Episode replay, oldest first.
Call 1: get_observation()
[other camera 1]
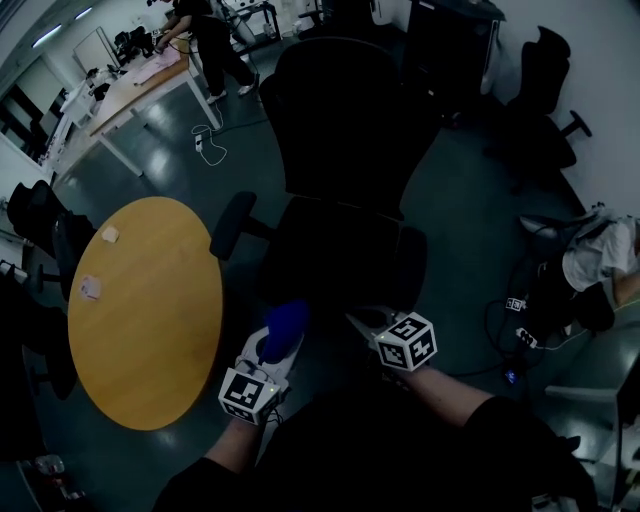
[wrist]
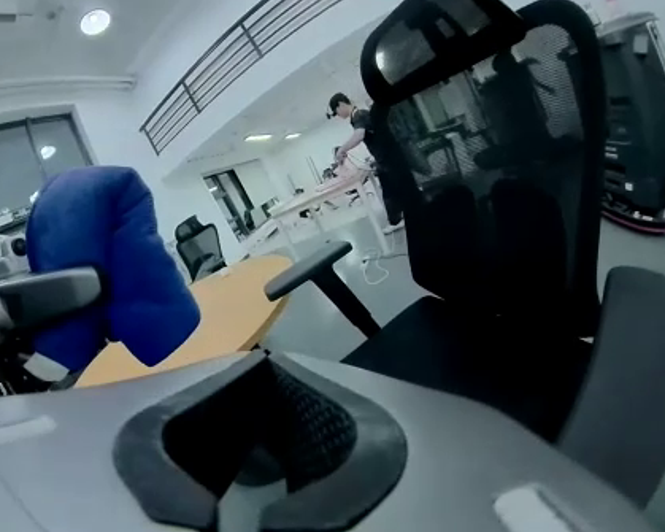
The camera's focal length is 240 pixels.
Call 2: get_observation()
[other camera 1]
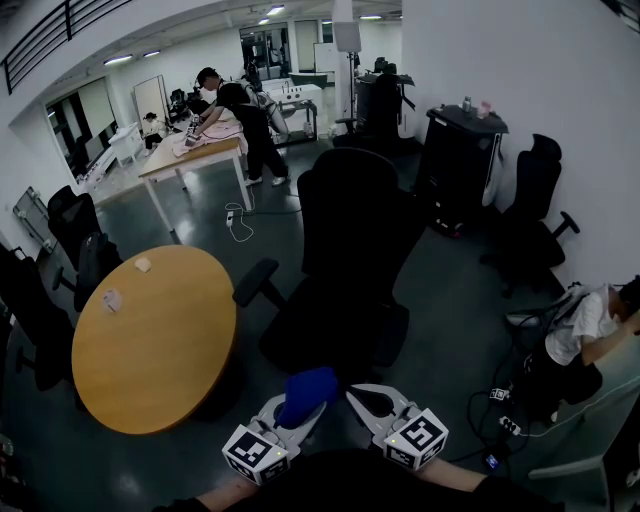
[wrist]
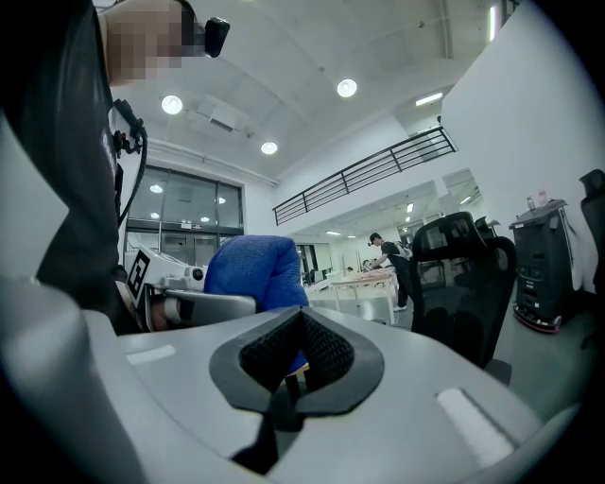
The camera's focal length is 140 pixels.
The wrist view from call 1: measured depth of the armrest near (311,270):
56cm
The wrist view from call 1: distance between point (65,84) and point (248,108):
370cm
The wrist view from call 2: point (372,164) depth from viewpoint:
347cm
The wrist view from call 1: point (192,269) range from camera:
196cm
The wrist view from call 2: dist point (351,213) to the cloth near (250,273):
420cm
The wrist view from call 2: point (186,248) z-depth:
337cm
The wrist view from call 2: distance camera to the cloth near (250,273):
13cm
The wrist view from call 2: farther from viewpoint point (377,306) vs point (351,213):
point (351,213)
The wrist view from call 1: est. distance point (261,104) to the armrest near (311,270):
394cm
